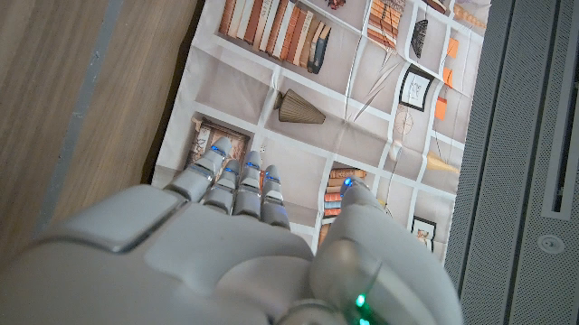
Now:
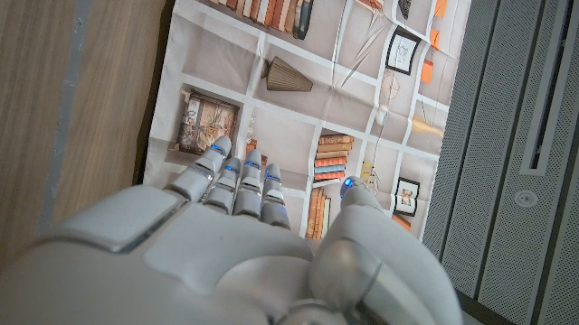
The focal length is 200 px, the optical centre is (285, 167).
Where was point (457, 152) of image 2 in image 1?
[470, 188]
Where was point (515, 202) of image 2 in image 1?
[539, 247]
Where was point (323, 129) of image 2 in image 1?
[334, 162]
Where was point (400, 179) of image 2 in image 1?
[415, 218]
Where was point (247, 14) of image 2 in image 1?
[263, 49]
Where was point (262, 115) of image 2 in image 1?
[273, 145]
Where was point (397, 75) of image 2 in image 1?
[411, 111]
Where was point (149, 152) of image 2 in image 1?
[154, 179]
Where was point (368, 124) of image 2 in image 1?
[381, 158]
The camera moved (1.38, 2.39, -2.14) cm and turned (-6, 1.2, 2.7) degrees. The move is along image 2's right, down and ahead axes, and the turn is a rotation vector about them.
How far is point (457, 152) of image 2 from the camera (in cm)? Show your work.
In image 1: (470, 188)
Lens distortion: small
Corrected for the turn = (470, 188) rotated by (6, -1.2, -2.7) degrees = (462, 158)
Shift in y = 158 - 152 = 6 px, too small to triangulate
Estimated depth: about 115.9 cm
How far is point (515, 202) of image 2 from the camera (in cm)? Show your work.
In image 1: (539, 247)
Lens distortion: small
Corrected for the turn = (539, 247) rotated by (6, -1.2, -2.7) degrees = (523, 211)
Shift in y = 211 - 202 = 9 px, too small to triangulate
Estimated depth: about 94.2 cm
